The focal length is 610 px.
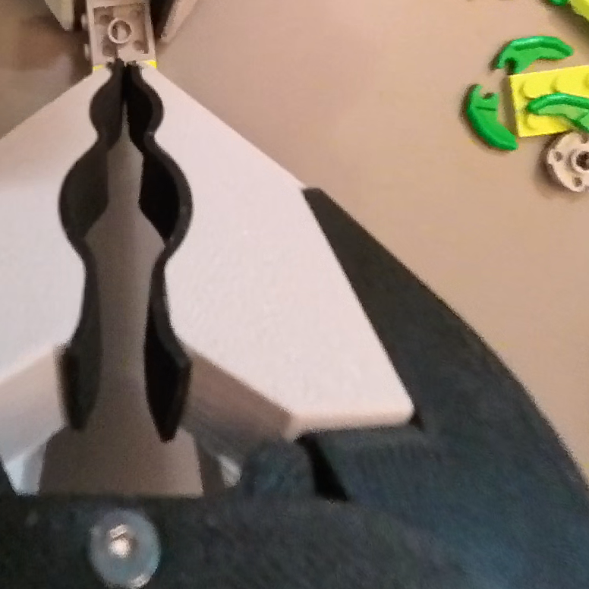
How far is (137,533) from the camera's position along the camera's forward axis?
0.058 m

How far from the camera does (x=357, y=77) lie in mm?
163

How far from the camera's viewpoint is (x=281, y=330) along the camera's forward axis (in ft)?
0.257

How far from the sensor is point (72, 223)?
0.307ft

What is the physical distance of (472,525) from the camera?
69 mm
